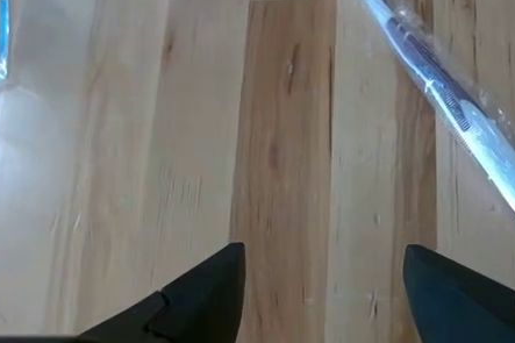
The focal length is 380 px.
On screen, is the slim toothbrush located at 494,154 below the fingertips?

no

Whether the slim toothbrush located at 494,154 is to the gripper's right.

yes

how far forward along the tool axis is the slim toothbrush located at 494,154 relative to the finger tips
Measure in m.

0.047 m

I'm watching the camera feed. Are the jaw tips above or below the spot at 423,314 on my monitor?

above

